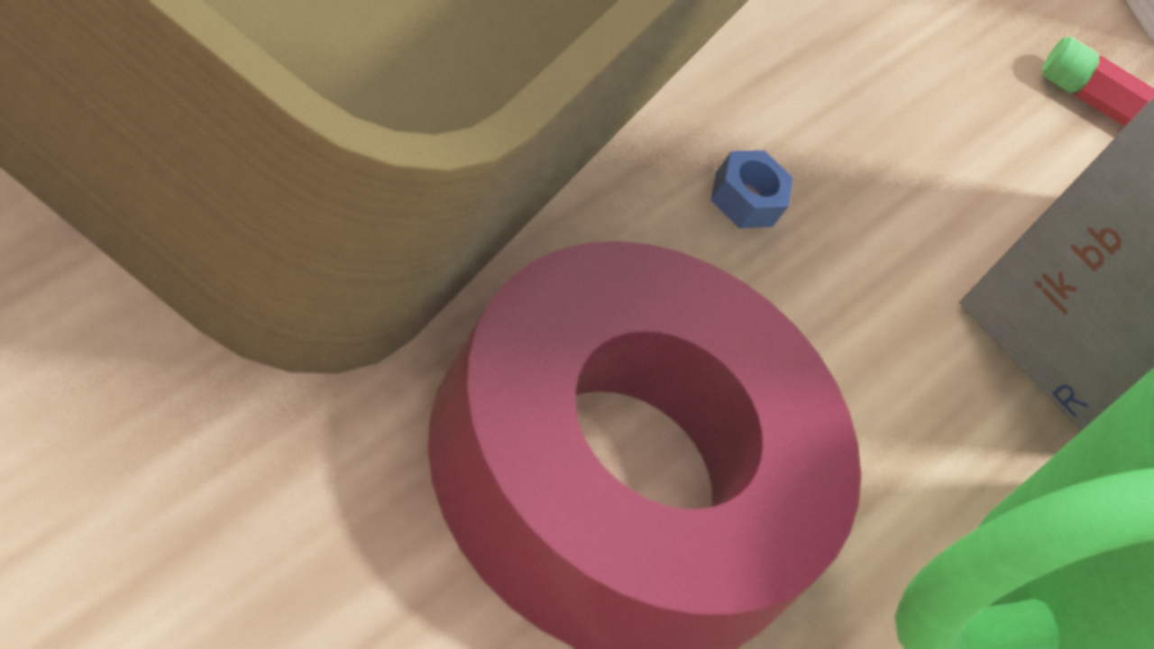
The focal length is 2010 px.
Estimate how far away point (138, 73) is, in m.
0.283
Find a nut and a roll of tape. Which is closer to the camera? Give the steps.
Nut: at (759, 178), depth: about 37.3 cm
Roll of tape: at (588, 522), depth: about 29.7 cm
Compare the depths: 29.7 < 37.3
Closer to the camera: roll of tape
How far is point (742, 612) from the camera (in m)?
0.298
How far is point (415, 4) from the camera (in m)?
0.364
